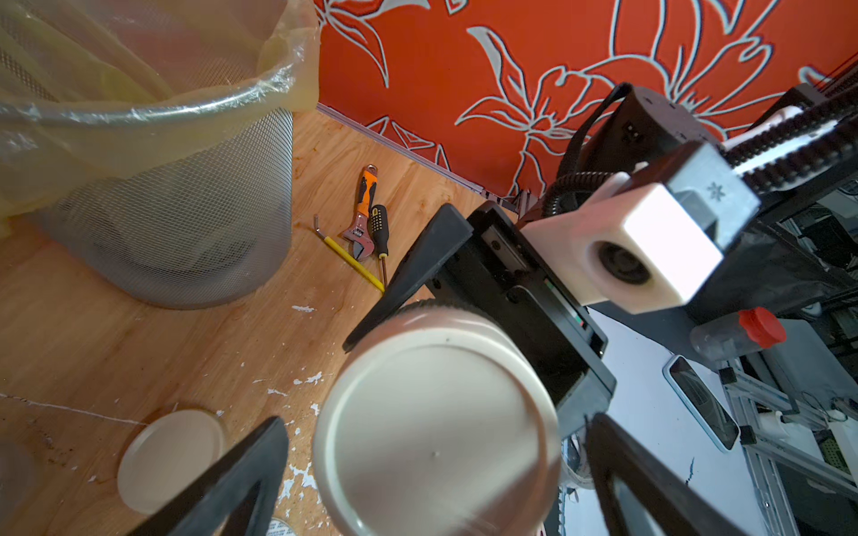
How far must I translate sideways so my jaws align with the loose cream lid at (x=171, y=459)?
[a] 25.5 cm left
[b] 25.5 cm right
[a]
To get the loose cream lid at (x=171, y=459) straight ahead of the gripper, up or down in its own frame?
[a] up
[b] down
[b]
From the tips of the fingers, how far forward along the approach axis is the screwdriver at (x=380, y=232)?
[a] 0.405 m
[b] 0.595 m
[a]
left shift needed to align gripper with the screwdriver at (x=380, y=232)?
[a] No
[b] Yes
[b]
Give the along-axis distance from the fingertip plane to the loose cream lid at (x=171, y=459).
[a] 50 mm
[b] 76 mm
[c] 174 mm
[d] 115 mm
[d]
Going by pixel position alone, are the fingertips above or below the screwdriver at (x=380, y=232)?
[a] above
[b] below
[b]
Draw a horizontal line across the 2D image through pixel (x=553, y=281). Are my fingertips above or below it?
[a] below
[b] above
[a]
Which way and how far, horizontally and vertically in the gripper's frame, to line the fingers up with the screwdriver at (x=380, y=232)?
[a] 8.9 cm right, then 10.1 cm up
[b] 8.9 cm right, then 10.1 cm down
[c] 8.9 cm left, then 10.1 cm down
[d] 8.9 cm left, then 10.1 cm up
[c]
